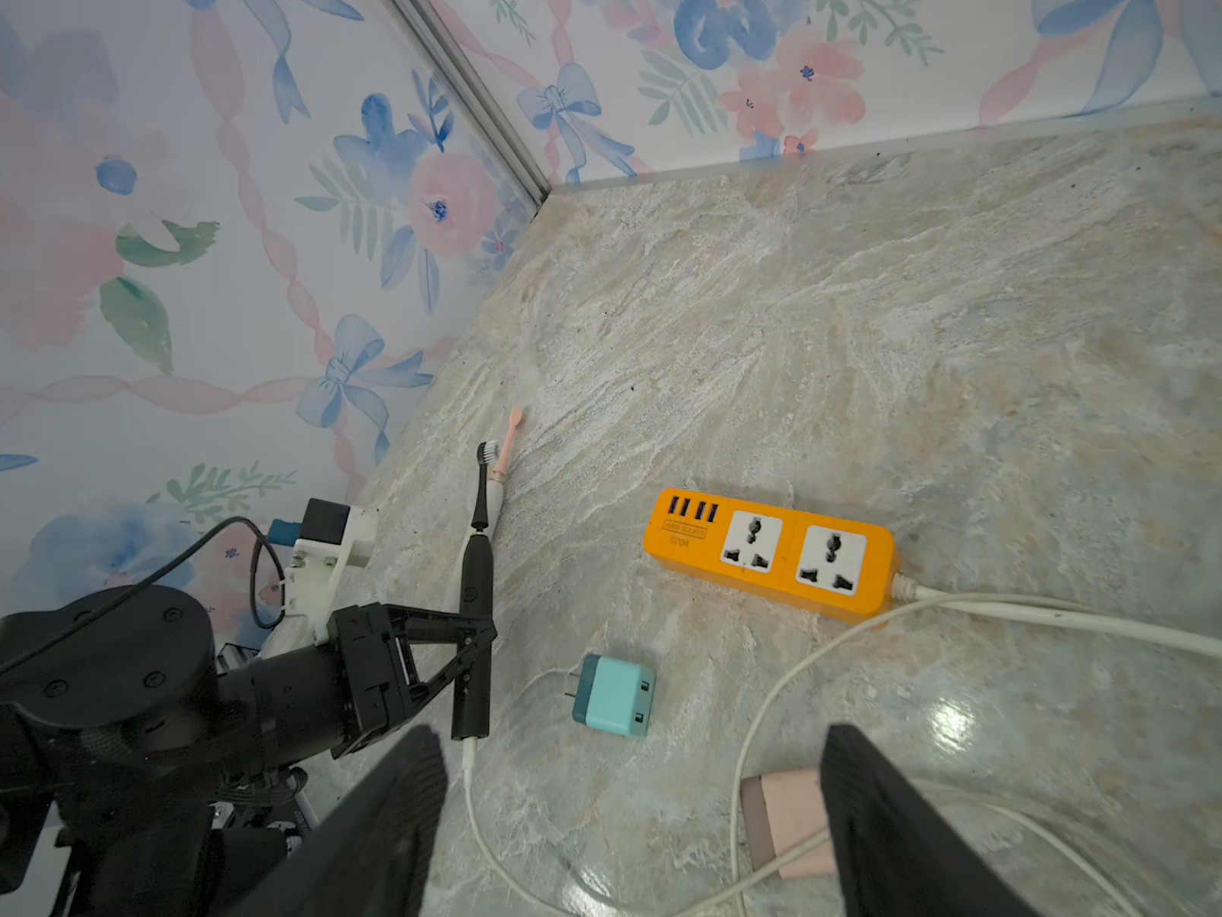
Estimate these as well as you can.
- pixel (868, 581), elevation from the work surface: 0.031 m.
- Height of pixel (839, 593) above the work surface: 0.030 m.
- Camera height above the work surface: 0.330 m.
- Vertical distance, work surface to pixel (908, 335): 0.000 m.
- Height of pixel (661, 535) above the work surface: 0.031 m.
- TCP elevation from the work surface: 0.235 m.
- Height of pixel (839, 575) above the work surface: 0.029 m.
